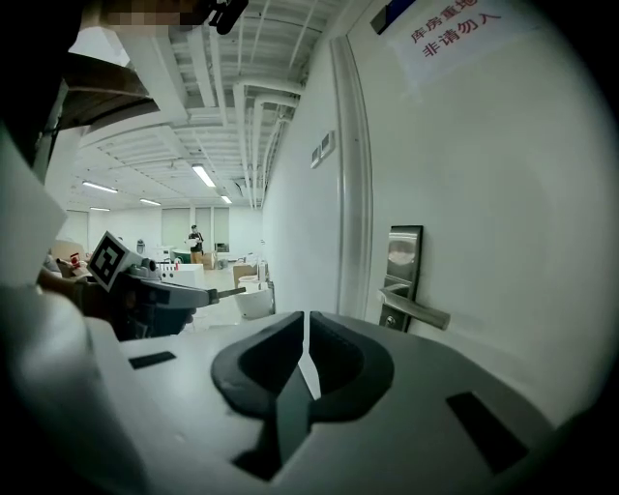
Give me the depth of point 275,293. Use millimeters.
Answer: 2233
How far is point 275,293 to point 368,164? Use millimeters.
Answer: 2263
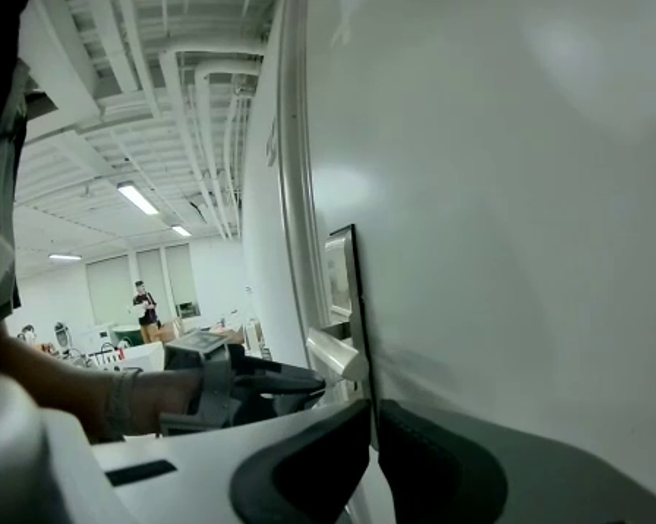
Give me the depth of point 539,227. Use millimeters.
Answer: 76
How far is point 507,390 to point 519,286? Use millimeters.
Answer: 66
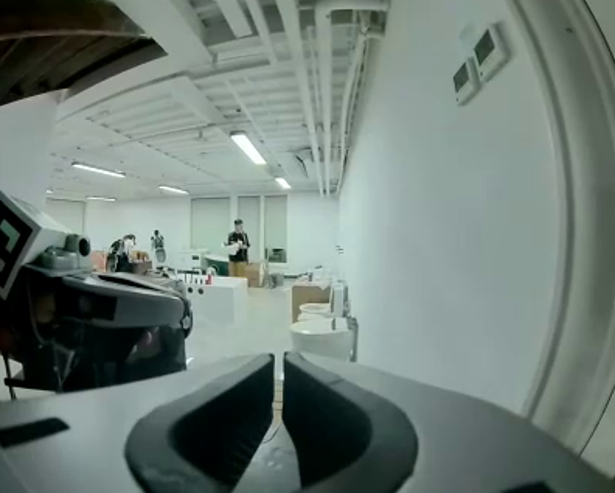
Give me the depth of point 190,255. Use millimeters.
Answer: 4378
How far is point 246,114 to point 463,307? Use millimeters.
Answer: 2611
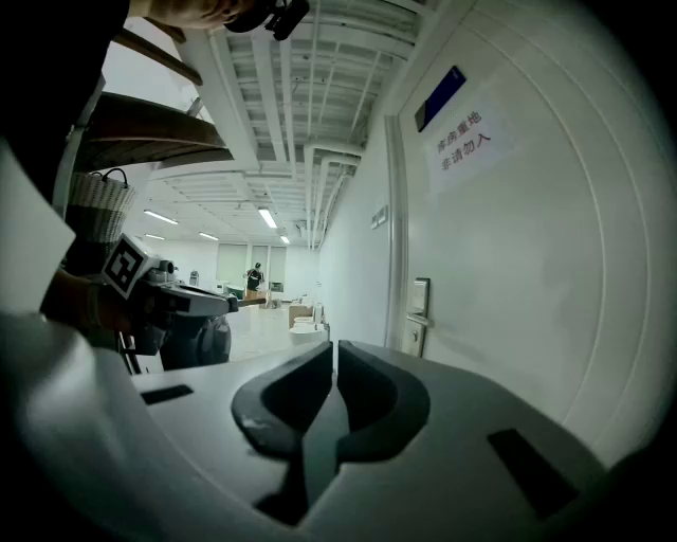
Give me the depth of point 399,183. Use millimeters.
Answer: 671
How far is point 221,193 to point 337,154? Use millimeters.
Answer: 2349
